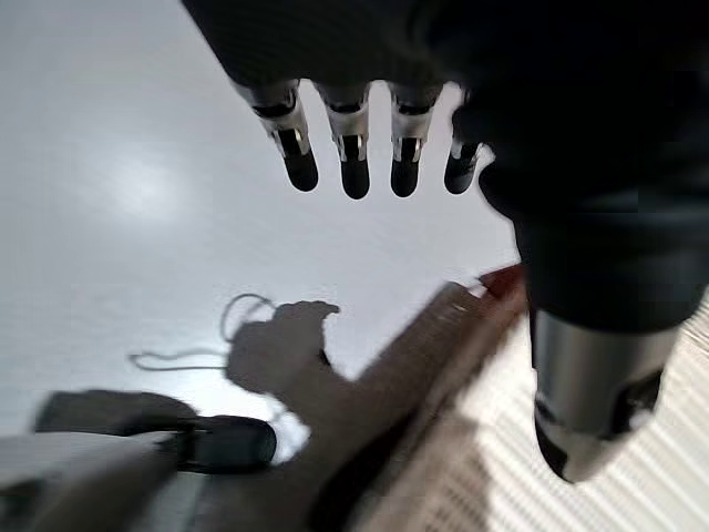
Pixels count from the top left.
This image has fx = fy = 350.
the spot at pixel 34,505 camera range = 157 mm
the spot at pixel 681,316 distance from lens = 78 mm
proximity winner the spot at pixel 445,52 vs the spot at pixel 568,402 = the spot at pixel 445,52
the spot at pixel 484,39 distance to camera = 55 mm
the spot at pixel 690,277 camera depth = 72 mm
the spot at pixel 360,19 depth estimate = 67 mm
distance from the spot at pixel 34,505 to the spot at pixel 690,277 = 256 mm
